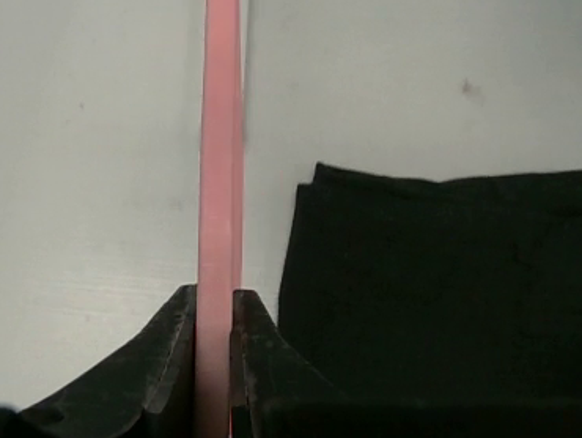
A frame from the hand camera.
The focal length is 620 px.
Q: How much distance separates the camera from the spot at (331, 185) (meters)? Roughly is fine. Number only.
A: 0.43
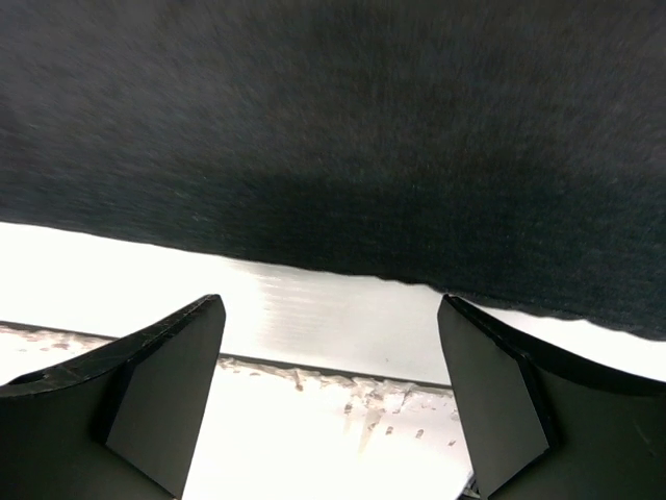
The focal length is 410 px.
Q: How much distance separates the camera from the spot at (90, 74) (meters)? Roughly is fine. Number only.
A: 0.13
